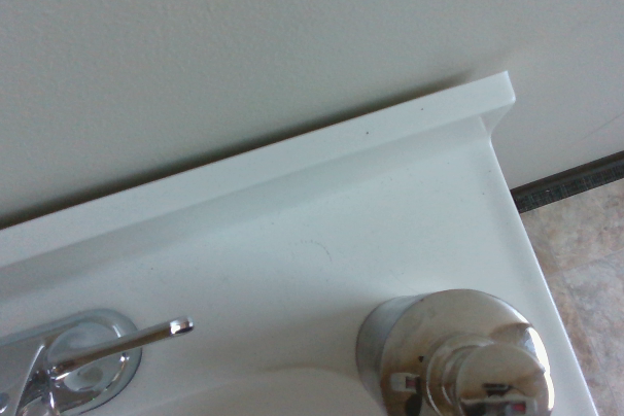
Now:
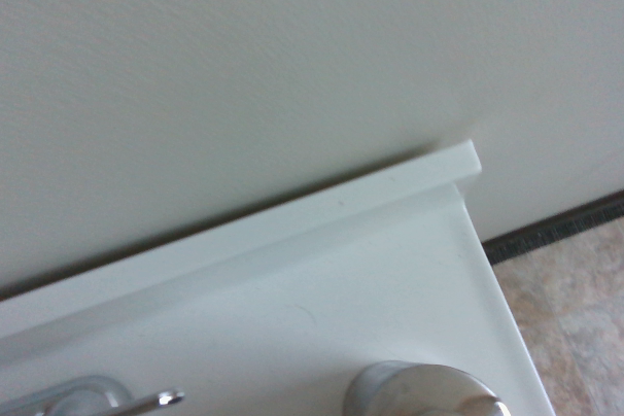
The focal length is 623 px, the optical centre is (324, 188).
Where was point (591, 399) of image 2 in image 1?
[593, 352]
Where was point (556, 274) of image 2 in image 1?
[562, 229]
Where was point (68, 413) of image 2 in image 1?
[73, 344]
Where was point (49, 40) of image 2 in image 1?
out of view
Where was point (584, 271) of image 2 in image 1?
[590, 226]
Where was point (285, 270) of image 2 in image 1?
[298, 203]
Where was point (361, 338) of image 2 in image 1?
[376, 274]
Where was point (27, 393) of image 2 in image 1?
[30, 326]
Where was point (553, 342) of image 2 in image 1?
[557, 296]
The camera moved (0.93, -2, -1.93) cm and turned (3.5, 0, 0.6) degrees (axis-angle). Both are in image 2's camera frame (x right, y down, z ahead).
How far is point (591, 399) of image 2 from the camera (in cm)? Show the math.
In image 1: (593, 352)
Lens distortion: small
Without the rotation = (593, 352) rotated by (-3.5, 0, -0.6) degrees = (600, 391)
Shift in x = 600 − 591 = 9 px, too small to triangulate
Depth by eye ≈ 122.5 cm
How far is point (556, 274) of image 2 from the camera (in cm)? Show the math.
In image 1: (562, 229)
Lens distortion: small
Without the rotation = (562, 229) rotated by (-3.5, 0, -0.6) degrees = (564, 265)
Shift in y = 265 − 274 = -9 px, too small to triangulate
Depth by eye ≈ 127.2 cm
